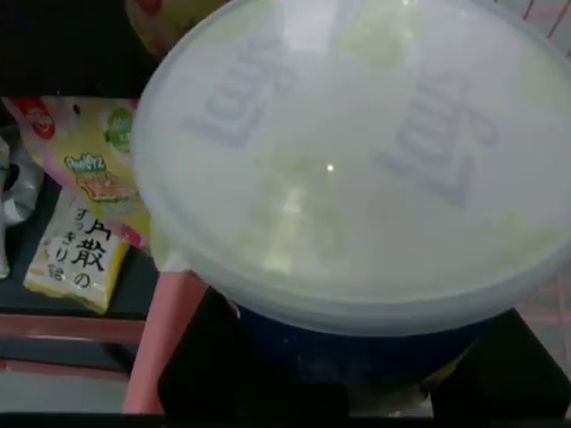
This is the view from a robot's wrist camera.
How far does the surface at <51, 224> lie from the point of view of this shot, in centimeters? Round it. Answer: around 50 centimeters
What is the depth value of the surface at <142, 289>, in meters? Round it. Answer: around 0.45 meters
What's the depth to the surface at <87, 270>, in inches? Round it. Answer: around 18 inches
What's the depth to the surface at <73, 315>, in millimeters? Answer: around 471 millimeters
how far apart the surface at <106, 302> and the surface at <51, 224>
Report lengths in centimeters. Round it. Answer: around 13 centimeters
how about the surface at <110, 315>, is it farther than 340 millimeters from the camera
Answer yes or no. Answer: yes
